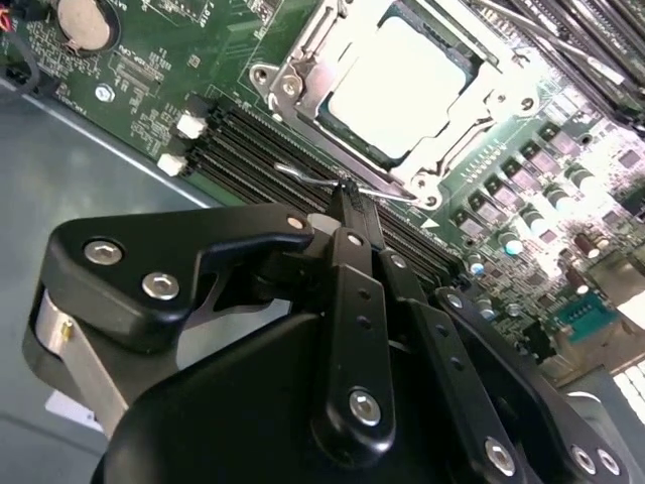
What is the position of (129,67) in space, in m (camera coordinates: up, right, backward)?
(0.073, -0.081, -0.167)

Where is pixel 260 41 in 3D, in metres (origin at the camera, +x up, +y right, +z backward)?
(0.079, -0.024, -0.158)

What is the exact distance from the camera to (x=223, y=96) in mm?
169

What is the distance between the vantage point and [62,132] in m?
0.17

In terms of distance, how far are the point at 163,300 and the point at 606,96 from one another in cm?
17.8

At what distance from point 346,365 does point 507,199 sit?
13.9 centimetres

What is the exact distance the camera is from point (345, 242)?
0.12 metres

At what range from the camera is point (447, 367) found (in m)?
0.08

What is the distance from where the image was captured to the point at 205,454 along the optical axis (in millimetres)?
55

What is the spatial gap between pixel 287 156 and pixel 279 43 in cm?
4.6

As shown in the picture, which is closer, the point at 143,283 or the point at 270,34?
the point at 143,283

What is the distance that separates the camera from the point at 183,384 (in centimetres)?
6.3

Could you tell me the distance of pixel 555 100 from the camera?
0.530ft

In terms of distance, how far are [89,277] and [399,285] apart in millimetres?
77

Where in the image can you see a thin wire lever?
[302,175]

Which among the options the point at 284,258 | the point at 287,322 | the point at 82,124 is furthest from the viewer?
the point at 82,124

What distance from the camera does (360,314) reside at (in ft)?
0.29

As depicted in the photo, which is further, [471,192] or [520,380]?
[471,192]
